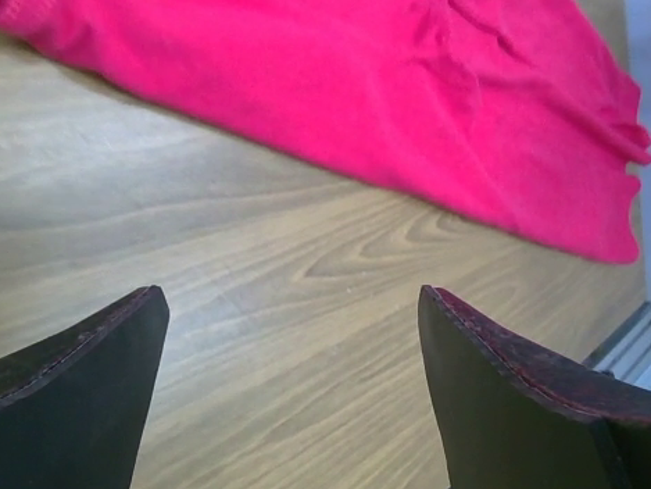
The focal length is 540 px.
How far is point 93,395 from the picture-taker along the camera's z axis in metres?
0.101

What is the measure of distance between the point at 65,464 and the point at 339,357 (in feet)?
0.746

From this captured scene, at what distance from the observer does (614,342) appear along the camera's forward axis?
626 mm

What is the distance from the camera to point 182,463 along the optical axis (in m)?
0.239

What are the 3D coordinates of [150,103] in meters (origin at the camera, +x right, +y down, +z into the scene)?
(-0.074, -0.060, 0.228)

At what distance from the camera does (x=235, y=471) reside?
0.260 meters

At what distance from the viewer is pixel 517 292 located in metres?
0.460

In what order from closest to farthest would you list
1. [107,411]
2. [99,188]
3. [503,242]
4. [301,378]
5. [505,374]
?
[505,374]
[107,411]
[99,188]
[301,378]
[503,242]

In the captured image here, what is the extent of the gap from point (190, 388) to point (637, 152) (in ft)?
1.927

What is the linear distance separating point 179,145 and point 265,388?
126 millimetres

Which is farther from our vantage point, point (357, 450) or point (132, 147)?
point (357, 450)

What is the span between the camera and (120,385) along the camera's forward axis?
0.114 meters

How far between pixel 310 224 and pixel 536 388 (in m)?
0.220

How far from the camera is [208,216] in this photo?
24.9 centimetres

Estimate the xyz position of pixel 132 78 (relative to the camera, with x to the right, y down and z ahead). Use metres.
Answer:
(-0.078, -0.067, 0.215)

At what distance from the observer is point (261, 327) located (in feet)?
0.889

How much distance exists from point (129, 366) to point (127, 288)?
0.356 feet

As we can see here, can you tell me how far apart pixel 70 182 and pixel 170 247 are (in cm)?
5.0

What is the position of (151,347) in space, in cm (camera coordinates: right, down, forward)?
(-4.4, 2.6, 13.8)

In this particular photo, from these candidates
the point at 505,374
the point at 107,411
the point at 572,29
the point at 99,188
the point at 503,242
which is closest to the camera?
the point at 505,374

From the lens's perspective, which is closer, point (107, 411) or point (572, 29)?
point (107, 411)

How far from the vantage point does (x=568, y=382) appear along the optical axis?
0.083 m

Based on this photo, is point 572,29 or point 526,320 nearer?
point 526,320
